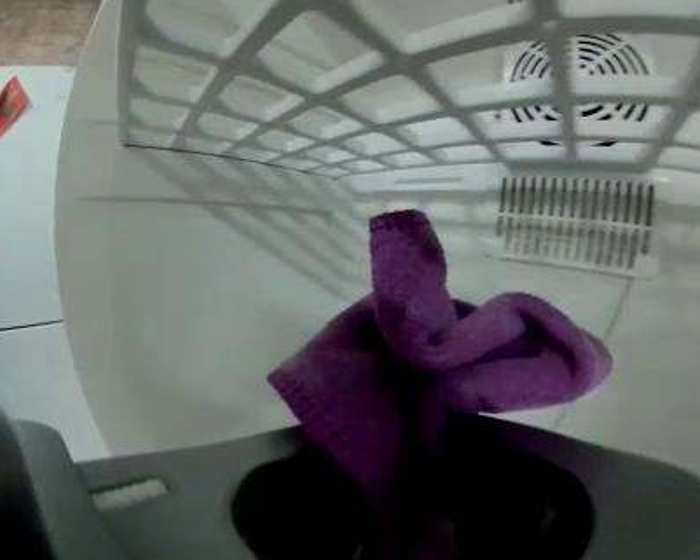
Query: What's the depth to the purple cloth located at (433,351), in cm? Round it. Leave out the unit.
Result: 7
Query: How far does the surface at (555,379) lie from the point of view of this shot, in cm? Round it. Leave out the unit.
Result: 5
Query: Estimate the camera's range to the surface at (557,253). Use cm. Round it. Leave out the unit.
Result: 11
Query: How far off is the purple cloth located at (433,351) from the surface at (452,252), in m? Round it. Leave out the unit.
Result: 0.11
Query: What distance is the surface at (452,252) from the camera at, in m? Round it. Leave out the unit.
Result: 0.16
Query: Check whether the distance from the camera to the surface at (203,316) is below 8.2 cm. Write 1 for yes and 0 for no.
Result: 0
